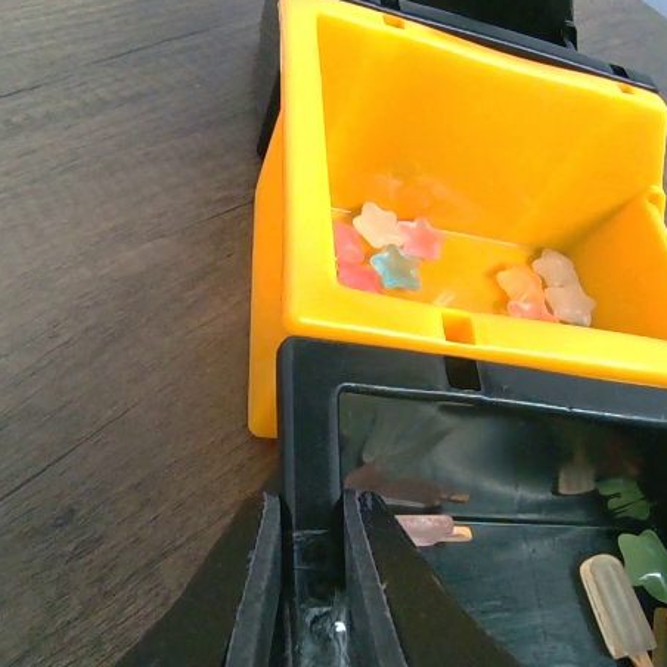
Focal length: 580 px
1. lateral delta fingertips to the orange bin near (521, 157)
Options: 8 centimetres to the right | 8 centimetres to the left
8 centimetres to the right
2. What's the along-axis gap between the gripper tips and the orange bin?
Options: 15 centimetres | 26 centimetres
15 centimetres
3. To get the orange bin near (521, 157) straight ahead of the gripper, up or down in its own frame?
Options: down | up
up
